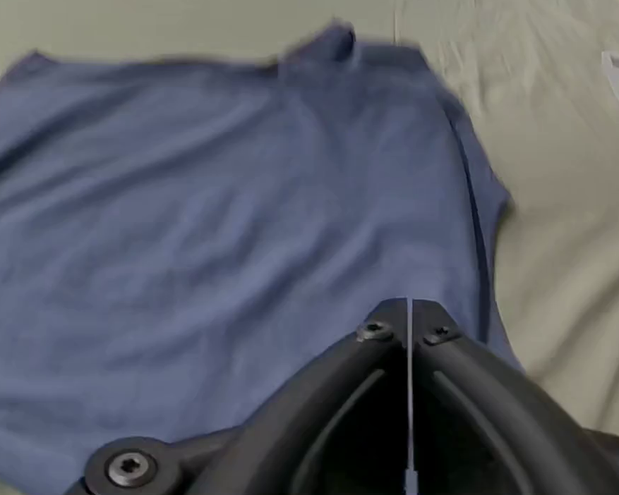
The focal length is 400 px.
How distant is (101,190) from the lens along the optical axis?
1.126 feet

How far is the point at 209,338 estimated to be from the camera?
0.878ft

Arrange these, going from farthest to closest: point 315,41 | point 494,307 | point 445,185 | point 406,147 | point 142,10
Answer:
1. point 142,10
2. point 315,41
3. point 406,147
4. point 445,185
5. point 494,307

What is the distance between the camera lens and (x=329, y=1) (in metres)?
0.579

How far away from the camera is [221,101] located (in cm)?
41.3

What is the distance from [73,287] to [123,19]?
1.680 feet

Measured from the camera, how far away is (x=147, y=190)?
0.343 meters

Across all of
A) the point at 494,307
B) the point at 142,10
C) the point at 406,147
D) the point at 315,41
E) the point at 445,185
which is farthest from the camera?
the point at 142,10

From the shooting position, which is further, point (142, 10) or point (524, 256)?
point (142, 10)

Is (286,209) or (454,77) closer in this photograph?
(286,209)

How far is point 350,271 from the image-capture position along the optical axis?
11.42 inches

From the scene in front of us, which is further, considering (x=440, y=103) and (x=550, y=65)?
(x=550, y=65)

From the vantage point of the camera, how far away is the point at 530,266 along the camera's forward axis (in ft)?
0.910

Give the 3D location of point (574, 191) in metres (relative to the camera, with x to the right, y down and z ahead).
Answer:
(0.243, -0.041, 0.313)

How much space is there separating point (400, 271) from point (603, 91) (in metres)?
0.403

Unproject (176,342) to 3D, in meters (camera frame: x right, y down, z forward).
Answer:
(-0.090, 0.067, 0.266)

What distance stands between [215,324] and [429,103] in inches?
10.75

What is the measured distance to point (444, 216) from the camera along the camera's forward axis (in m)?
0.296

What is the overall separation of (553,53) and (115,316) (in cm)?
62.4

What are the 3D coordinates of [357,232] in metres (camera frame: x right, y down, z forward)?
(0.037, -0.011, 0.309)

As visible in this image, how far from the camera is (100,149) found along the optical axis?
14.79 inches

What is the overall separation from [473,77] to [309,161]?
247 millimetres

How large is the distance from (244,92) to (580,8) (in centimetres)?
70.9
